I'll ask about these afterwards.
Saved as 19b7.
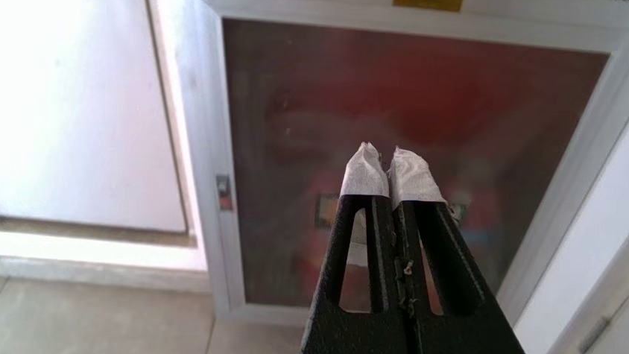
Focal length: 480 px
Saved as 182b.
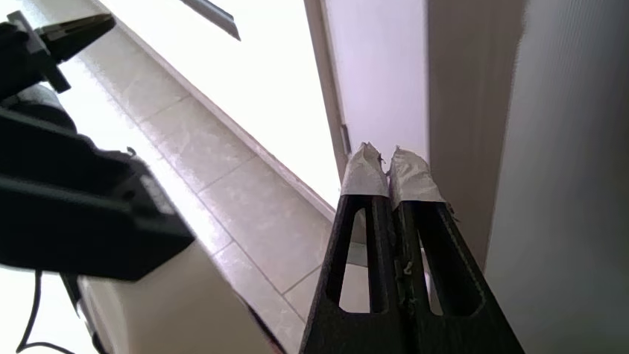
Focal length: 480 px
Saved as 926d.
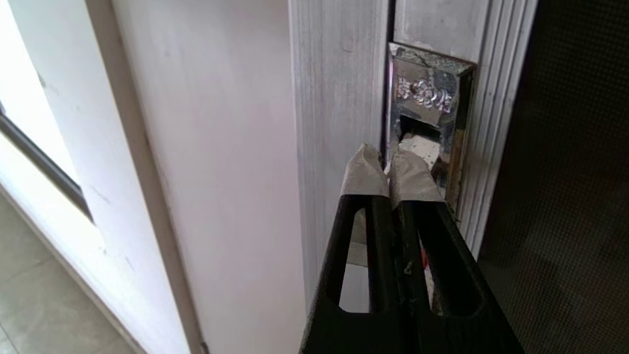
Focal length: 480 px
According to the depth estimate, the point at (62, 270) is 2.066m from the camera.
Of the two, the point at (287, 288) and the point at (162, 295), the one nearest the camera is the point at (287, 288).
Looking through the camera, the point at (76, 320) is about 1.886m away.
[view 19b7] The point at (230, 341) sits 1.293m from the camera.
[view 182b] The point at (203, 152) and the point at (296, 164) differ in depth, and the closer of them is the point at (296, 164).
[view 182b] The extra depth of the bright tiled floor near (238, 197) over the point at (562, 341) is 1.329m.
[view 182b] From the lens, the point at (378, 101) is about 1.023m away.
